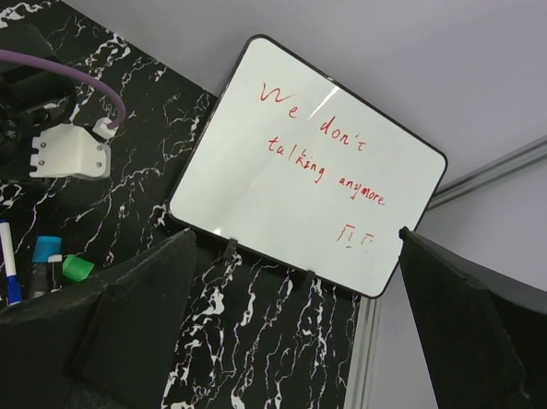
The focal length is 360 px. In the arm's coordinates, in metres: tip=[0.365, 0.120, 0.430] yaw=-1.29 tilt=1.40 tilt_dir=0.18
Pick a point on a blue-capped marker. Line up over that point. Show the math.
Blue-capped marker: at (13, 286)
Where the gripper would land: (138, 343)
Error right in the image ~ -0.149 m
Error up in the image ~ 0.051 m
Image right, in the arm's axes = (cos(yaw), sin(yaw)) = (cos(-1.29), sin(-1.29)) = (0.277, -0.961)
Image up, in the arm's axes = (-sin(yaw), cos(yaw)) = (0.961, 0.277)
Move = error right * image right + error up * image up = -0.149 * (0.277, -0.961) + 0.051 * (0.961, 0.277) = (0.008, 0.157) m
New position = tip + move = (0.365, 0.120) + (0.008, 0.157) = (0.373, 0.277) m
Distance to move = sqrt(0.008**2 + 0.157**2) = 0.157 m
Lined up before the move (within 0.02 m)? 0.157 >= 0.02, so no
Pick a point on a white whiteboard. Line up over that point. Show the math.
White whiteboard: at (300, 173)
Where the gripper would land: (138, 343)
Error right in the image ~ 0.178 m
Error up in the image ~ 0.247 m
Image right, in the arm's axes = (cos(yaw), sin(yaw)) = (cos(-1.29), sin(-1.29)) = (0.277, -0.961)
Image up, in the arm's axes = (-sin(yaw), cos(yaw)) = (0.961, 0.277)
Move = error right * image right + error up * image up = 0.178 * (0.277, -0.961) + 0.247 * (0.961, 0.277) = (0.287, -0.103) m
New position = tip + move = (0.365, 0.120) + (0.287, -0.103) = (0.652, 0.017) m
Distance to move = sqrt(0.287**2 + (-0.103)**2) = 0.305 m
Lined up before the move (within 0.02 m)? 0.305 >= 0.02, so no
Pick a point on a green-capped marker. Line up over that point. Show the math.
Green-capped marker: at (77, 268)
Where the gripper would land: (138, 343)
Error right in the image ~ -0.091 m
Error up in the image ~ 0.080 m
Image right, in the arm's axes = (cos(yaw), sin(yaw)) = (cos(-1.29), sin(-1.29)) = (0.277, -0.961)
Image up, in the arm's axes = (-sin(yaw), cos(yaw)) = (0.961, 0.277)
Move = error right * image right + error up * image up = -0.091 * (0.277, -0.961) + 0.080 * (0.961, 0.277) = (0.052, 0.110) m
New position = tip + move = (0.365, 0.120) + (0.052, 0.110) = (0.417, 0.230) m
Distance to move = sqrt(0.052**2 + 0.110**2) = 0.122 m
Lined up before the move (within 0.02 m)? 0.122 >= 0.02, so no
